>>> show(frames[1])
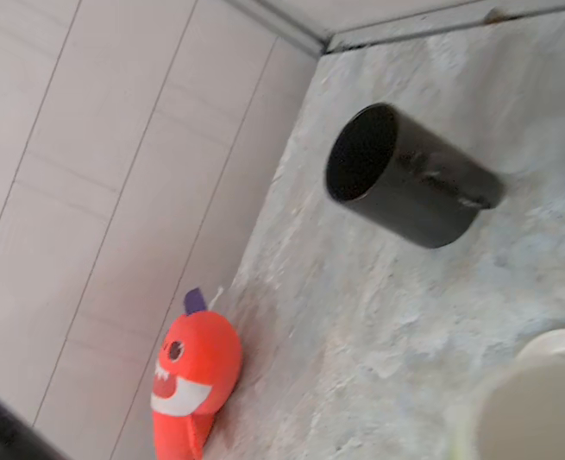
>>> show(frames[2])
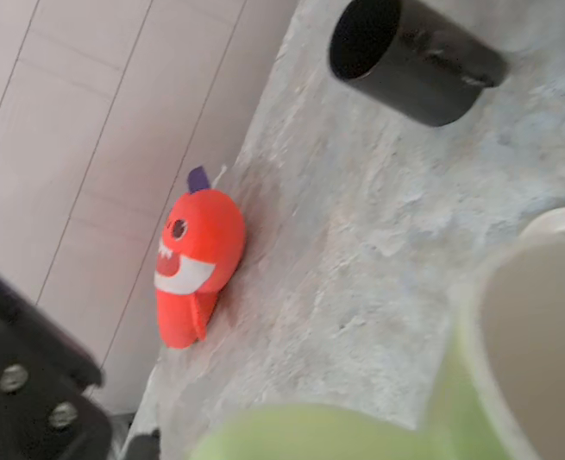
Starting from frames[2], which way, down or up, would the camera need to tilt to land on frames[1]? up
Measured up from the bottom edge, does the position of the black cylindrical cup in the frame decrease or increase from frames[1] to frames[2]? increase
